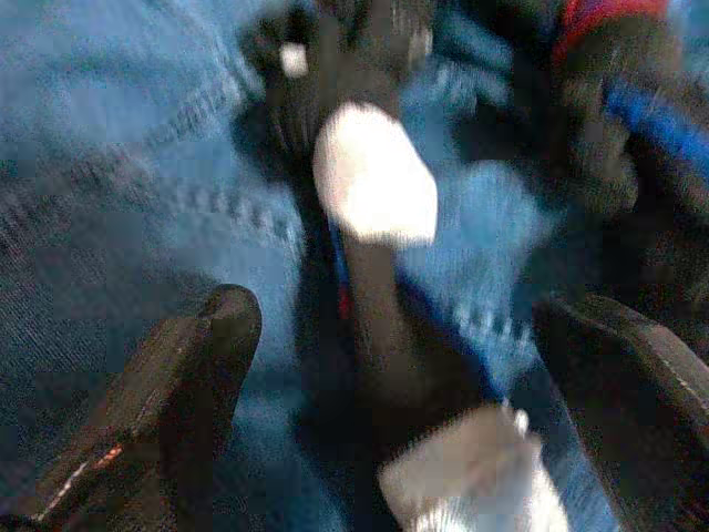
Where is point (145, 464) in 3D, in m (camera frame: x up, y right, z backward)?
(-0.026, -0.028, -0.058)

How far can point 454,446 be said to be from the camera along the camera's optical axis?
99 millimetres

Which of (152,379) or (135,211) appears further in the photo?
(135,211)

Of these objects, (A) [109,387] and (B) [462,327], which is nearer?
(A) [109,387]

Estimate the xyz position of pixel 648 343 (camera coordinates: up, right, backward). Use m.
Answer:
(-0.012, 0.044, -0.069)

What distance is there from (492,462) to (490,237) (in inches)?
2.82

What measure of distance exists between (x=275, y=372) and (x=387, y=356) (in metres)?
0.03

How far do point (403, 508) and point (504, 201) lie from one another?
3.85 inches

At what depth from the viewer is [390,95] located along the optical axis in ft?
0.44

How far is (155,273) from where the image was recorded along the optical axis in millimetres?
120

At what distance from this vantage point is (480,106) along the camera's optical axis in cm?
17.3

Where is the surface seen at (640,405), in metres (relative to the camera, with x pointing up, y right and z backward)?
(-0.021, 0.042, -0.067)

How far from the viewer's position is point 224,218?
0.431 feet

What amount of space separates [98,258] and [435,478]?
100mm

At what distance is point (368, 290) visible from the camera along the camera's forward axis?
0.383 ft

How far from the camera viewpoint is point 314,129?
125 mm

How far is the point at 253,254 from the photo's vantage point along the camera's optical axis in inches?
5.10

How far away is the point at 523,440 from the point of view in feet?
0.32

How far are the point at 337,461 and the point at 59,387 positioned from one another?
0.218ft

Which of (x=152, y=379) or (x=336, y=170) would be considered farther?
(x=336, y=170)
